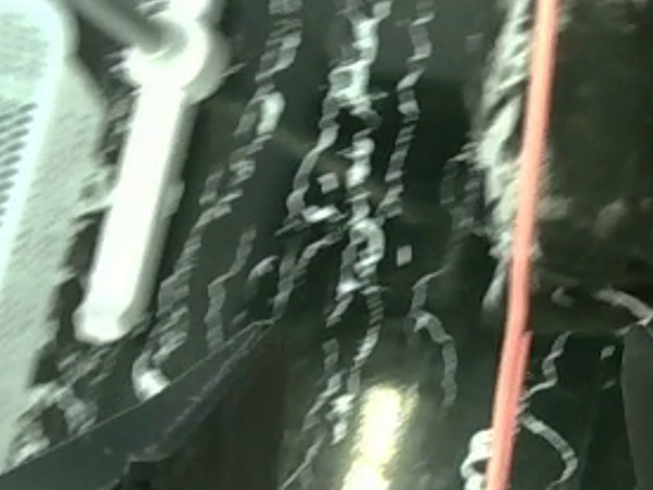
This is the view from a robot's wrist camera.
Operator: From where this photo was taken, how far away is pixel column 576, row 297? In mm, please. Roughly is fine. Digits only.
Robot: 270
Operator: From where this photo was taken, how far away is pixel column 266, row 320? In mm, please. Roughly is fine. Digits only.
Robot: 583
Operator: From where this photo was taken, how far away is pixel column 270, row 237? In mm, please. Roughly is fine. Digits only.
Robot: 592
